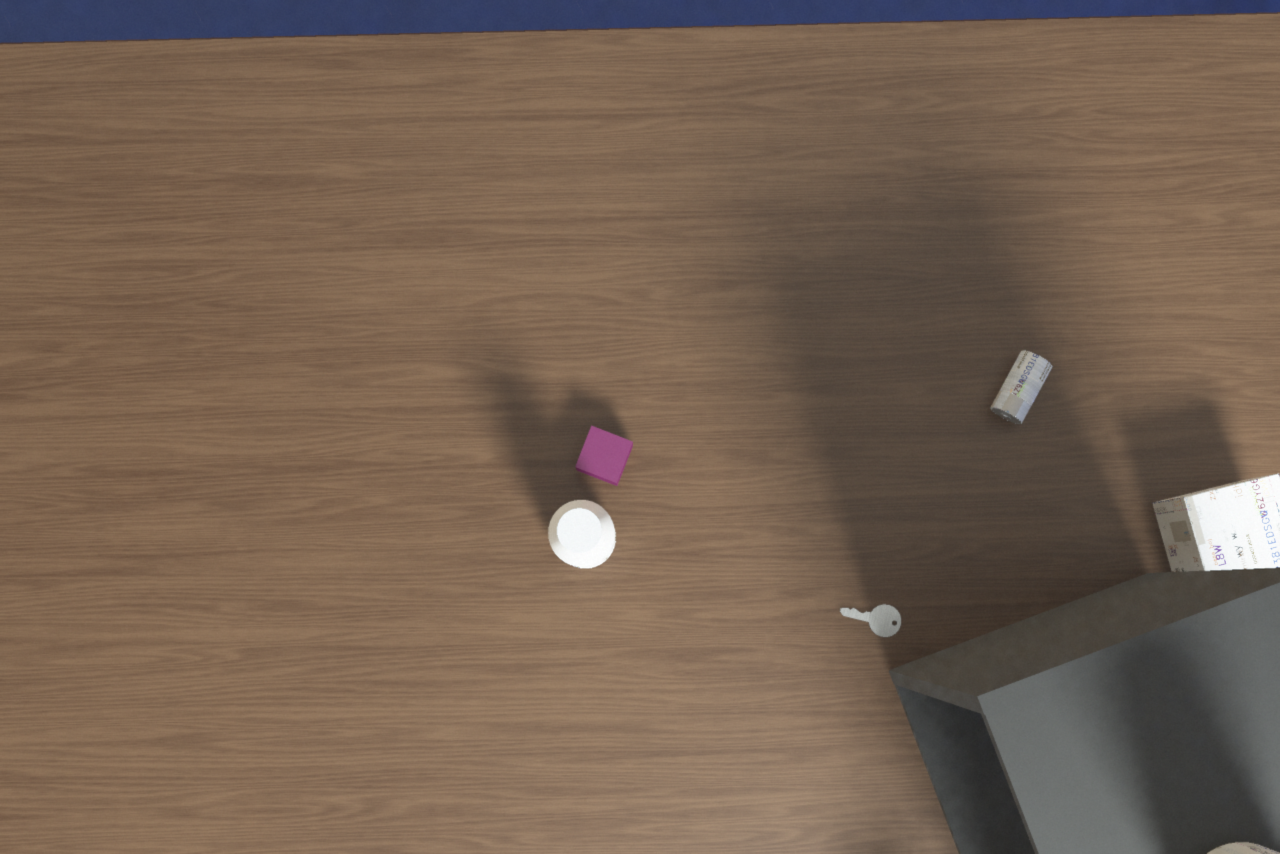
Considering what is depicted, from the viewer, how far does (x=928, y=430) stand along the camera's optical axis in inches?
47.29

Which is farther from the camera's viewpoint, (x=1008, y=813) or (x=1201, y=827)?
(x=1008, y=813)

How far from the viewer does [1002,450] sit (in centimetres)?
120.0

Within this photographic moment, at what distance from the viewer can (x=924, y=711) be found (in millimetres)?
1168

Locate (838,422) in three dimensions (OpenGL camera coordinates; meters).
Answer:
(0.152, 0.003, -1.202)

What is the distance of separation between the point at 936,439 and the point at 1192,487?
197 mm

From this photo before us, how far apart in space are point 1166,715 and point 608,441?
1.495 feet

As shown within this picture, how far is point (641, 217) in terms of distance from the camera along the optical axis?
3.997 feet

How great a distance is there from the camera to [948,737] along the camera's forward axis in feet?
3.825

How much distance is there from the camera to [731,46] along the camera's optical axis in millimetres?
1233

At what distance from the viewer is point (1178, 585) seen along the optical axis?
1042mm

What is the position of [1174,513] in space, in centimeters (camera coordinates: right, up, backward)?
(39.2, -6.3, -115.3)

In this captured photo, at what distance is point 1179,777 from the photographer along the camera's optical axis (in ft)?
2.855

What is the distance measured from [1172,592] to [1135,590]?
0.090 meters

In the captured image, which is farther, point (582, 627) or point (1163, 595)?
point (582, 627)

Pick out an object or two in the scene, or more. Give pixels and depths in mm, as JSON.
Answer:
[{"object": "bottle", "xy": [582, 534], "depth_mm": 1069}, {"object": "key", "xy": [877, 619], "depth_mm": 1183}]

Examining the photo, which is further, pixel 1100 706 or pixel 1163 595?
pixel 1163 595

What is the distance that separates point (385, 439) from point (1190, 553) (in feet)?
1.973
